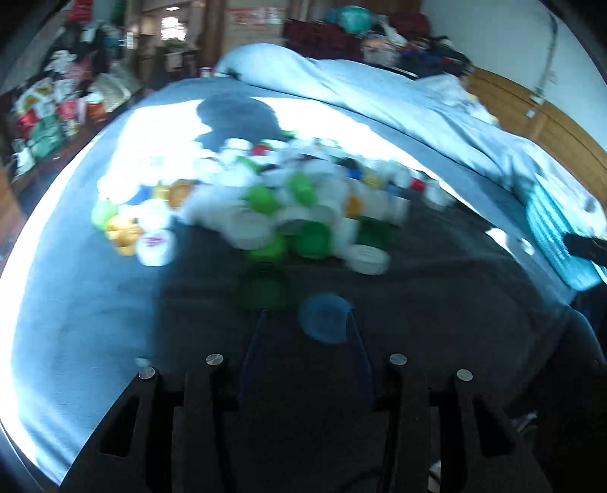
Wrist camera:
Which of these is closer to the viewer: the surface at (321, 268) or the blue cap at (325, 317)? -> blue cap at (325, 317)
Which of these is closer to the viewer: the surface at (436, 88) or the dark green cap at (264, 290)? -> dark green cap at (264, 290)
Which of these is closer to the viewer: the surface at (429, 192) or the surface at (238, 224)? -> surface at (238, 224)
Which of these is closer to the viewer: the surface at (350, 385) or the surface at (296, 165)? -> surface at (350, 385)
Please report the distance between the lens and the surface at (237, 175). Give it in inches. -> 7.2
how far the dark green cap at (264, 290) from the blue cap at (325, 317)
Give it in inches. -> 1.8
